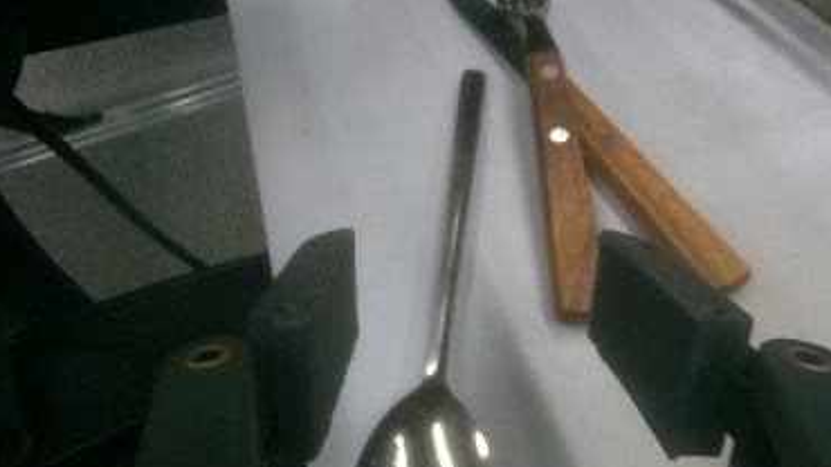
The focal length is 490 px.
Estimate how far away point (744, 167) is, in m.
0.169
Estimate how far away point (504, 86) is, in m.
0.200
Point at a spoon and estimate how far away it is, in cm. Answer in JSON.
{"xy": [425, 454], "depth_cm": 11.8}
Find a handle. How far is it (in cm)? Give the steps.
Position in the image: (677, 227)
Edges: (578, 122), (736, 288)
Span in the image = √((736 - 578)² + (288 - 122)²) = 229 px
Actual span ≈ 7.4 cm
Depth = focal length × actual span / span in the image = 490 × 7.4 / 229 = 15.8 cm
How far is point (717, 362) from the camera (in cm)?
6.8
